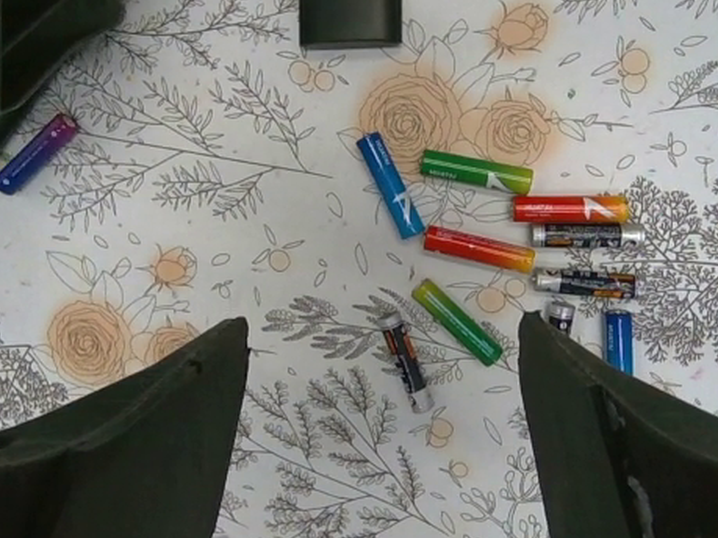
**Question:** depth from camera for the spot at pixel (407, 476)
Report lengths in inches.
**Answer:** ~10.6 in

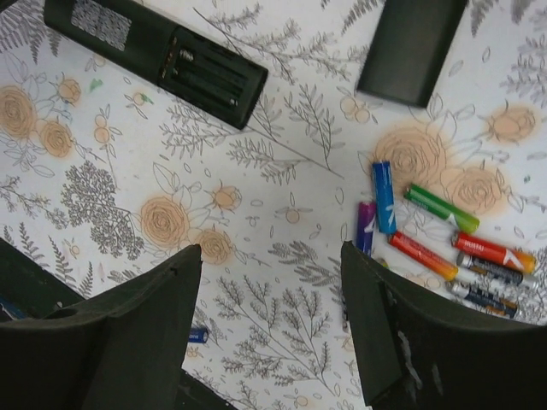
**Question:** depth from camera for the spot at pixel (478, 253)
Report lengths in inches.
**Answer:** ~7.5 in

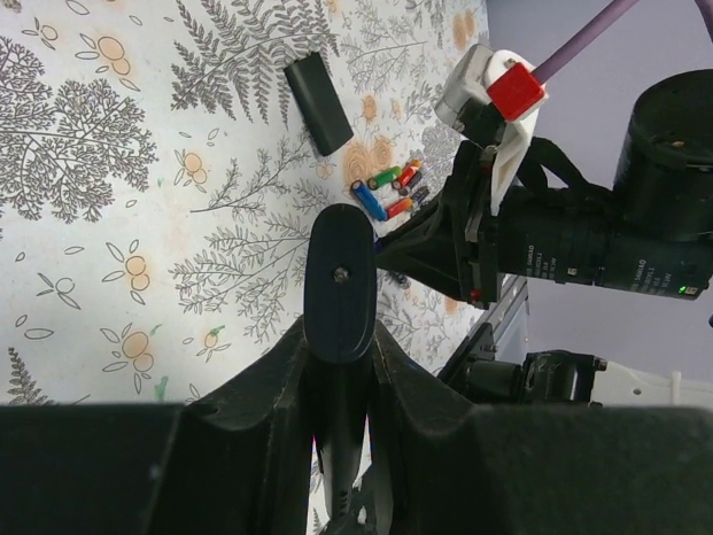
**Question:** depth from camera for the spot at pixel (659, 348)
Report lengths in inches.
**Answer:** ~27.5 in

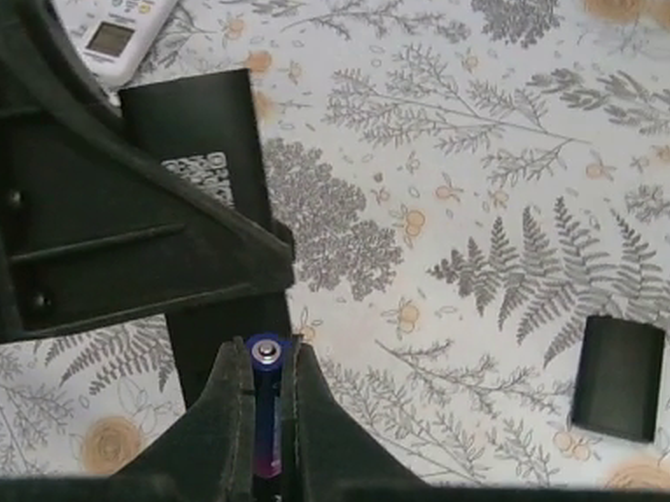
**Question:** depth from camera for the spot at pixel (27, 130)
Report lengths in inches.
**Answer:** ~7.2 in

